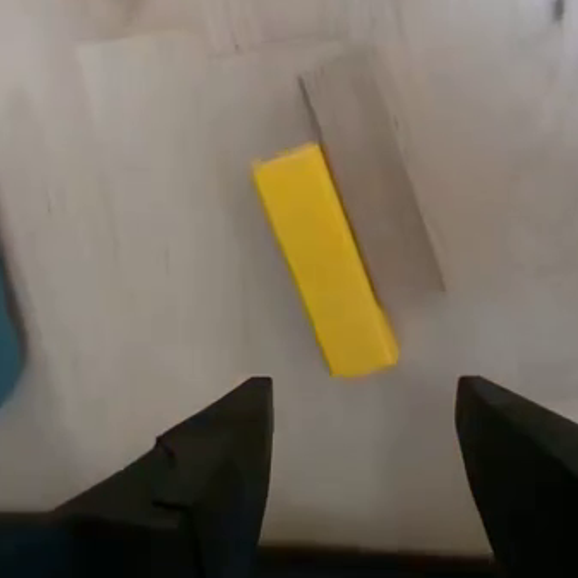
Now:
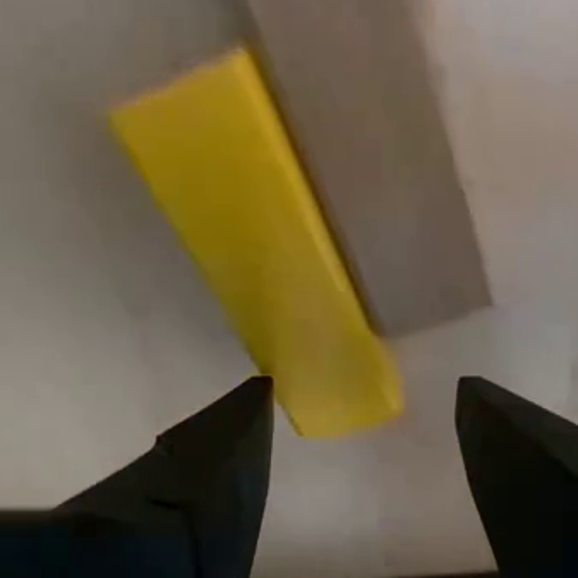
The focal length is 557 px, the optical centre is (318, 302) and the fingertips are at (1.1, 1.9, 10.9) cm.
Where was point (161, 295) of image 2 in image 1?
[260, 280]
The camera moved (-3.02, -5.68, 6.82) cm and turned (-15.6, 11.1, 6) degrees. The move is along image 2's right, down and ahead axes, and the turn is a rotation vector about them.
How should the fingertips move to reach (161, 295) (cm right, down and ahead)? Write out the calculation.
Match in image 1: (260, 280)
Lens distortion: small
Without the rotation = (260, 280) rotated by (15.6, -11.1, -6) degrees = (130, 131)
Shift in y = 131 - 295 = -164 px
Pixels from centre = 131 - 302 = -171 px
Depth = (focal length * move down - pixels from centre * move ahead) / shift = (557 * (-5.68) - (-171) * 6.82) / (-164) = (-3163.76 - (-1166.22)) / (-164) = -1997.54 / (-164) = 12.2 cm
Right of the camera = (x - centre x) * depth / focal length = (161 - 318) * 12.2 / 557 = -3.4 cm
Down from the camera = (y - centre y) * depth / focal length = (295 - 302) * 12.2 / 557 = -0.2 cm
From the fingertips = (right, down, depth) - fingertips = (-3.4, -0.2, 12.2) - (1.1, 1.9, 10.9) = (-4.5, -2.1, 1.3) cm
Would closing now pinch that exact spot? no
